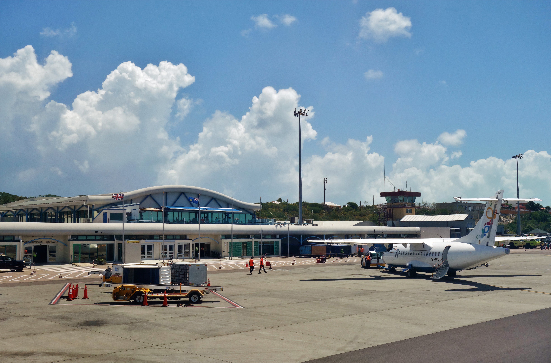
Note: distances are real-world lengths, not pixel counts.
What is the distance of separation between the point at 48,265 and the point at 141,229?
39.8ft

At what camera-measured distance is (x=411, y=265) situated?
1758 inches

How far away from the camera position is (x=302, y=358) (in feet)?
49.5

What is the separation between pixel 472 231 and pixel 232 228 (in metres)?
38.6

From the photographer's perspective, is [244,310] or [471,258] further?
[471,258]

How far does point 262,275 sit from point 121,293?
787 inches

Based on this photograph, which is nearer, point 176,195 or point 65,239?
point 65,239

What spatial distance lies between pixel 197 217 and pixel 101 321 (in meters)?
55.5

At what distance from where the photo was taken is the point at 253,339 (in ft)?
58.2

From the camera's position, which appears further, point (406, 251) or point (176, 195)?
point (176, 195)

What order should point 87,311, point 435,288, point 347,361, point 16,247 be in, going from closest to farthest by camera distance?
1. point 347,361
2. point 87,311
3. point 435,288
4. point 16,247

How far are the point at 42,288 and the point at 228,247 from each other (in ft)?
124

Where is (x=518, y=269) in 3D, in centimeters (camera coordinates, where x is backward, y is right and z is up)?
(-5191, 2833, -1028)

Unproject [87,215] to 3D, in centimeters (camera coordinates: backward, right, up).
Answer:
(-6744, -2844, -519)

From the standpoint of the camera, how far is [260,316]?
75.7 ft

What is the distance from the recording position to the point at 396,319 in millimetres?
22062

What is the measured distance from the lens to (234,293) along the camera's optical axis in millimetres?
31703

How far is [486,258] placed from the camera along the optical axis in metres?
38.0

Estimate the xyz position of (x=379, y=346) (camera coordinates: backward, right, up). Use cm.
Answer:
(-1673, 392, -619)

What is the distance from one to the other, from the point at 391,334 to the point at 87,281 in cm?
3012

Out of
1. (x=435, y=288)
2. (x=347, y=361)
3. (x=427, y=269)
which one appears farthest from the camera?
(x=427, y=269)

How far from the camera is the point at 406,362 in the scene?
1456cm

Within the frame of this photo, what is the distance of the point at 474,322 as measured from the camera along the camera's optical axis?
2120cm
